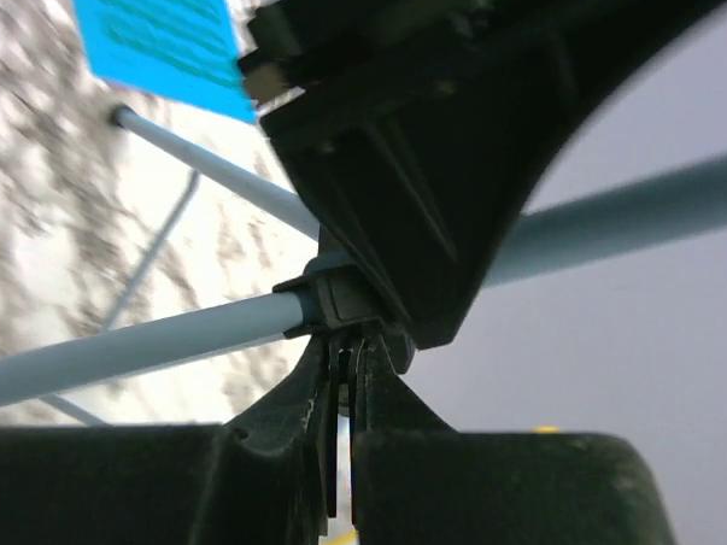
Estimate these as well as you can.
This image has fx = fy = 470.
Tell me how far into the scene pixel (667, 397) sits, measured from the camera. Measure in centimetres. I'd say 48.6 cm.
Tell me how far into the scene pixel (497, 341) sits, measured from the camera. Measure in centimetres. I'd say 56.7 cm.
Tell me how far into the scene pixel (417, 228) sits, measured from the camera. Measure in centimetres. I'd say 12.2 cm.
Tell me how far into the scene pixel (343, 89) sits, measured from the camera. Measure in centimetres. I'd say 9.4 cm.
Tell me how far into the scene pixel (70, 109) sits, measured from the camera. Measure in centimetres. I'd say 35.5 cm.
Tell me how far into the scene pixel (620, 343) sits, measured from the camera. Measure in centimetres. I'd say 50.2 cm.
